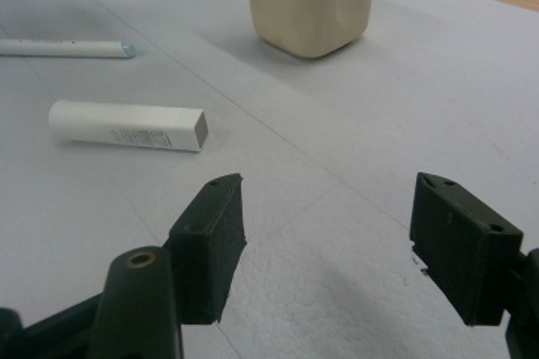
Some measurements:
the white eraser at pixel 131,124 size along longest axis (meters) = 0.090
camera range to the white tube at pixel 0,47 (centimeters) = 27.5
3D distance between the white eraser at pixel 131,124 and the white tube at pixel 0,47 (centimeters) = 20.0
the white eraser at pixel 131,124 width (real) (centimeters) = 2.3
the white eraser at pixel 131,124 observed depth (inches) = 7.2
